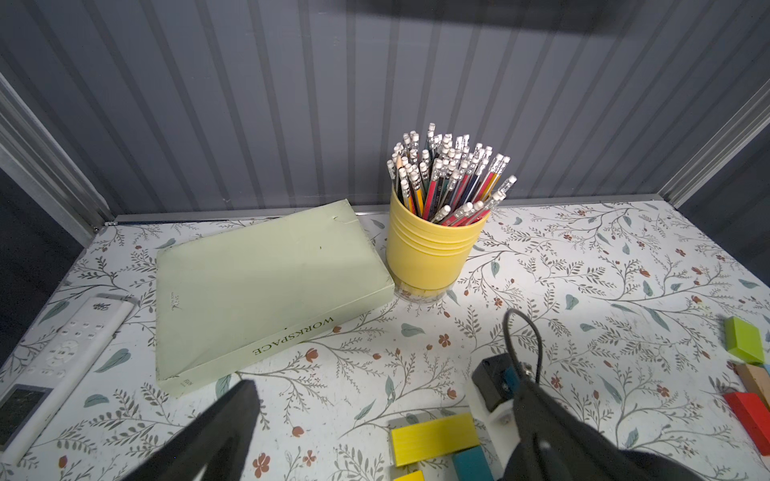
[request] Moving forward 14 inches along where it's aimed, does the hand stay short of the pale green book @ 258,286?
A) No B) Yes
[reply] A
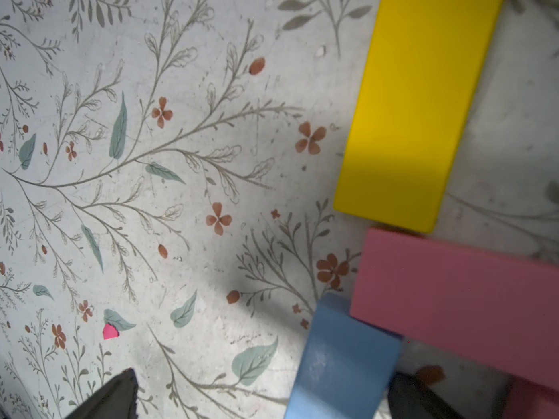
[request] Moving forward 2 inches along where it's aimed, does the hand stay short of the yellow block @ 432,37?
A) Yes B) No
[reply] B
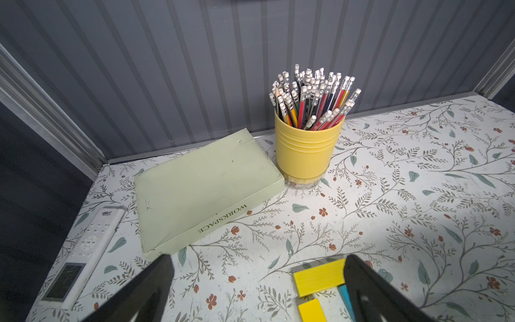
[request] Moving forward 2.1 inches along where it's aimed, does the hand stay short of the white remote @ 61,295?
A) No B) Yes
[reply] B
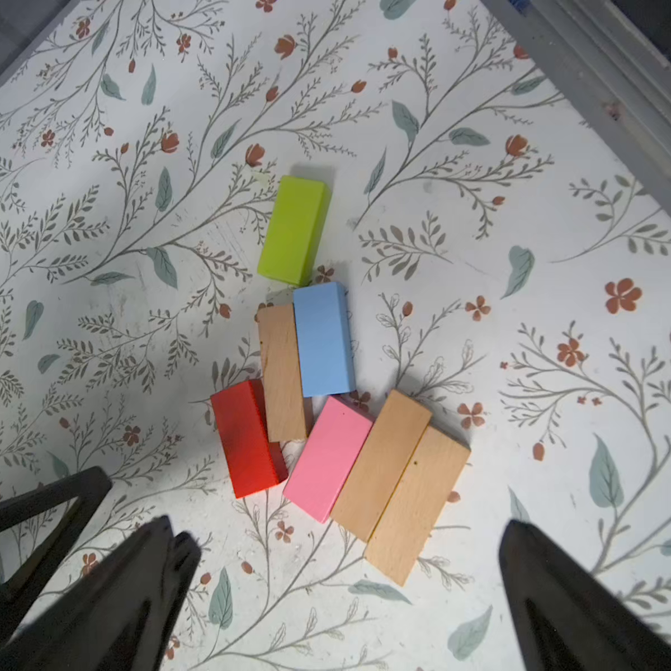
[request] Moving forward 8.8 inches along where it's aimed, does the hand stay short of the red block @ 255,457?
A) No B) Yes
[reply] A
